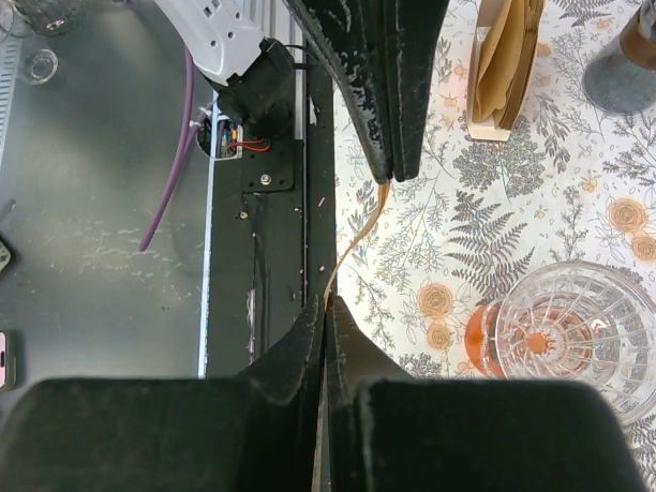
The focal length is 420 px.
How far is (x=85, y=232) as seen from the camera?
57.7cm

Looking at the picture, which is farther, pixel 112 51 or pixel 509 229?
pixel 112 51

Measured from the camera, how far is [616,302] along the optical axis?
0.916ft

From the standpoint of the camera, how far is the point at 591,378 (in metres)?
0.287

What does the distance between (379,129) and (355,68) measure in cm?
1.8

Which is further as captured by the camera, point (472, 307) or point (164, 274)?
point (164, 274)

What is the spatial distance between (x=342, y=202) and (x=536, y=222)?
0.755 ft

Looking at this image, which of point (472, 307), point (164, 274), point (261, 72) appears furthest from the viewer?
point (164, 274)

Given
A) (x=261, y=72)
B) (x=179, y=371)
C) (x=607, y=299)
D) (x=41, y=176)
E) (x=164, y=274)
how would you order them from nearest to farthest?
(x=607, y=299) → (x=261, y=72) → (x=179, y=371) → (x=164, y=274) → (x=41, y=176)

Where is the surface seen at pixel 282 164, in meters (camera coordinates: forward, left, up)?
(0.545, 0.059, 0.105)

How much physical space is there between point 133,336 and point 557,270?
19.02 inches

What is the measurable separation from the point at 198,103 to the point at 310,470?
611 millimetres

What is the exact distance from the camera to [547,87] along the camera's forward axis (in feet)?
1.711

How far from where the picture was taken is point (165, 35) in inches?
24.90

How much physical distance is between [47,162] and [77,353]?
288 mm

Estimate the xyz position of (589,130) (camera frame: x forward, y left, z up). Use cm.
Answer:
(50.1, -31.4, 13.9)

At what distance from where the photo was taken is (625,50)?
0.435m

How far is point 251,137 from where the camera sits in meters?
0.560

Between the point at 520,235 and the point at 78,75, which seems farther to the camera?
the point at 78,75

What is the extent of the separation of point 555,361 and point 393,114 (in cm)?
30.4

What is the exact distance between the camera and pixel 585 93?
0.512 meters

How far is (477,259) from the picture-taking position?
1.597 ft

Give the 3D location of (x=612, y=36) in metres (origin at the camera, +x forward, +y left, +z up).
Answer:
(0.524, -0.358, 0.263)
